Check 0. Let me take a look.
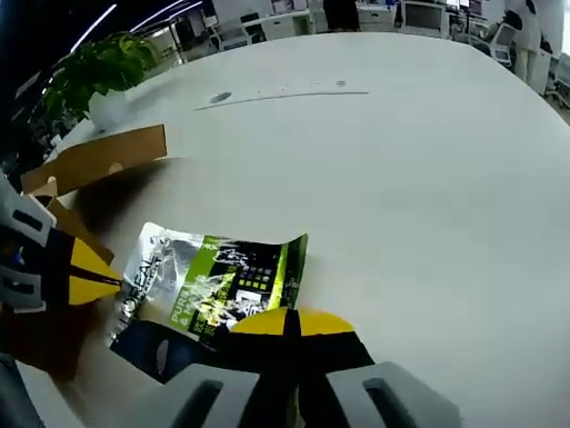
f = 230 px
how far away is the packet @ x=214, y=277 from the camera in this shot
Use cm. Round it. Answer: approximately 16 centimetres
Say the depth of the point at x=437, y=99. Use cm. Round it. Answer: approximately 24 centimetres
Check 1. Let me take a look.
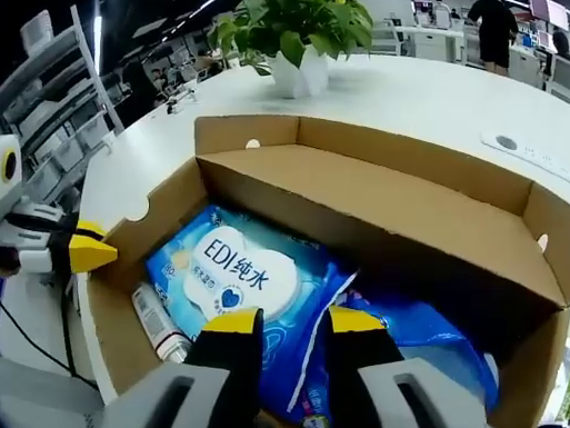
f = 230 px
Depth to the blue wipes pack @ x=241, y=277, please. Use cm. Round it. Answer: approximately 16 centimetres
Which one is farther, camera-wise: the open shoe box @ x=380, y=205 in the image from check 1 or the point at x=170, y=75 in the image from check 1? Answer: the point at x=170, y=75 in the image from check 1
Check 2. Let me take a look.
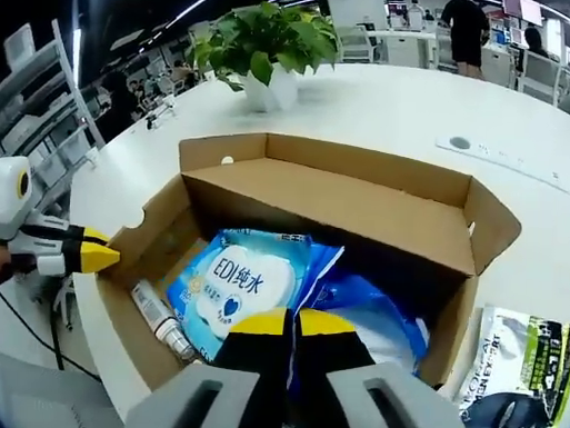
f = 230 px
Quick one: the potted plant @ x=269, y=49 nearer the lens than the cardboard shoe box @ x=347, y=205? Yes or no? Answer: no
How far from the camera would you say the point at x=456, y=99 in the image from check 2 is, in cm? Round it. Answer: approximately 43 centimetres
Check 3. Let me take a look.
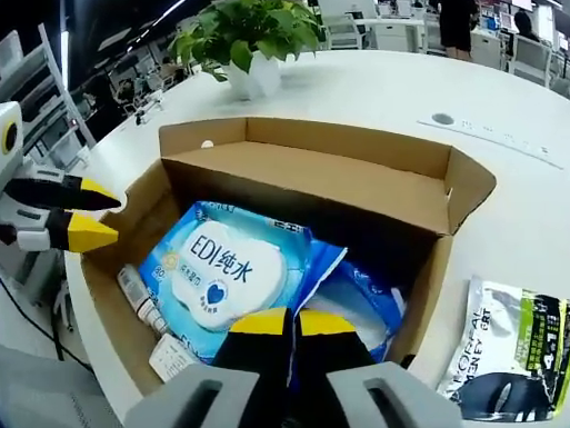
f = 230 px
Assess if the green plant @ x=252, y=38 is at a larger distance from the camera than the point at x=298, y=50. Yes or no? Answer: no
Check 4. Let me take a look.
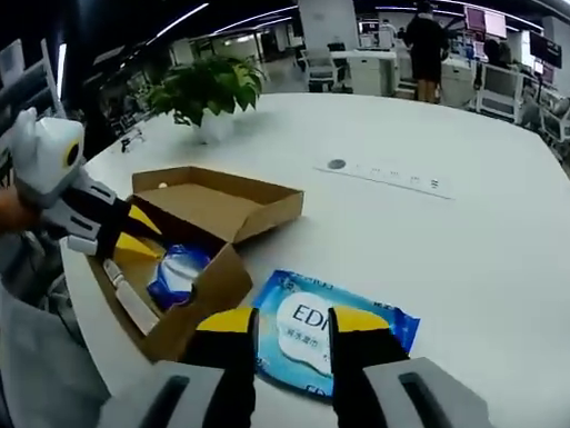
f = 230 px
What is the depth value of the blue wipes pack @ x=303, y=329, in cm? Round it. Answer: approximately 21 centimetres
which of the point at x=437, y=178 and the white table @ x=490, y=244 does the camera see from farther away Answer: the point at x=437, y=178
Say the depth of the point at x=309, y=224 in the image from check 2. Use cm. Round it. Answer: approximately 16 centimetres
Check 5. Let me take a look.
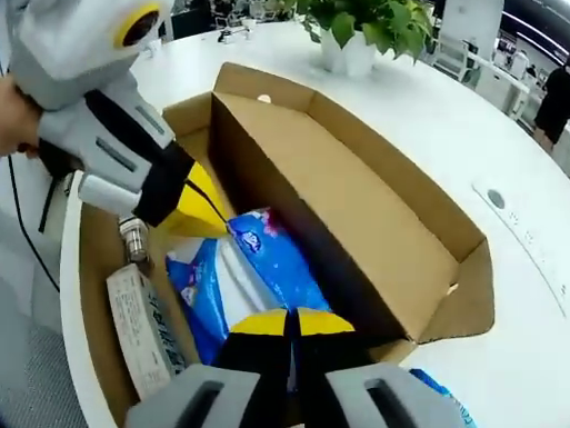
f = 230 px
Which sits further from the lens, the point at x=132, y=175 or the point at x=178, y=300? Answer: the point at x=178, y=300
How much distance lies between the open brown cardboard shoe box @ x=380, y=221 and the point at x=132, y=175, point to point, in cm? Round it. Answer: approximately 16 centimetres
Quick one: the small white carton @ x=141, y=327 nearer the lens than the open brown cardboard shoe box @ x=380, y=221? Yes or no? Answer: yes
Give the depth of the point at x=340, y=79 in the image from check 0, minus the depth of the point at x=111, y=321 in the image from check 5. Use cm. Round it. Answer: 21 centimetres
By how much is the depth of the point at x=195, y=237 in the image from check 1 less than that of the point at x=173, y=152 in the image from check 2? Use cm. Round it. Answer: 35 centimetres
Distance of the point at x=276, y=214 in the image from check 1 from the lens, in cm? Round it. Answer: approximately 16 centimetres
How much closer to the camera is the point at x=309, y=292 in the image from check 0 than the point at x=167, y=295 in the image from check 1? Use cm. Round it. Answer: 5 centimetres
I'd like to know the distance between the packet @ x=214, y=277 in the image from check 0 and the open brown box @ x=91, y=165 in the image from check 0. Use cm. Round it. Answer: approximately 15 centimetres
